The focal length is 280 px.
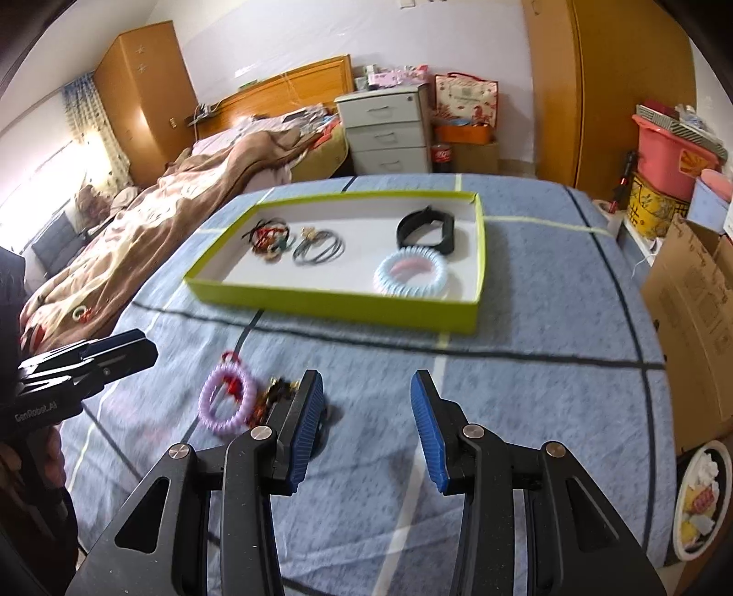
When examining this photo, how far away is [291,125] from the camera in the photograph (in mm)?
1254

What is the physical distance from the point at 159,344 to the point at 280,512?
21.7 centimetres

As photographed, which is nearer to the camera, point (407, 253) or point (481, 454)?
point (481, 454)

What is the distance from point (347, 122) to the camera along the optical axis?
3.733 feet

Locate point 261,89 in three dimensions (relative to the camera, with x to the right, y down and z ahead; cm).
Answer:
(-70.5, -150.4, 141.2)

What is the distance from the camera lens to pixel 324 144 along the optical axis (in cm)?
112.6

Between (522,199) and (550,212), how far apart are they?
40 mm

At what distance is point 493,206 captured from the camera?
0.909ft

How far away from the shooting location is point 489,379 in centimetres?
15.4

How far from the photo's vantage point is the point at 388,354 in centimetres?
18.3

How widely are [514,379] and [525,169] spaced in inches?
69.60

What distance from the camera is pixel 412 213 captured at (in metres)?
0.263

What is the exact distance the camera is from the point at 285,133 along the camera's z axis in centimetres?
117.9

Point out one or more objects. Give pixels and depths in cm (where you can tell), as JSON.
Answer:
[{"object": "red tie", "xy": [233, 387]}, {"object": "pale blue coil", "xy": [412, 275], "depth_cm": 22.6}, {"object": "grey hair tie", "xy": [320, 250]}, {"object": "green-rimmed white tray", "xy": [330, 305], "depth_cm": 19.8}, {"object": "black band", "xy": [426, 229]}, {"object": "plate", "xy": [700, 499]}]

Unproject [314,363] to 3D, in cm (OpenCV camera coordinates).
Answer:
(-3.4, 3.8, 18.9)

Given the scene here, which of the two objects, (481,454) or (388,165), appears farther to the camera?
(388,165)

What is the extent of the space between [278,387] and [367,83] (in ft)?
5.711

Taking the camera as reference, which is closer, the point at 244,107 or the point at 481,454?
the point at 481,454
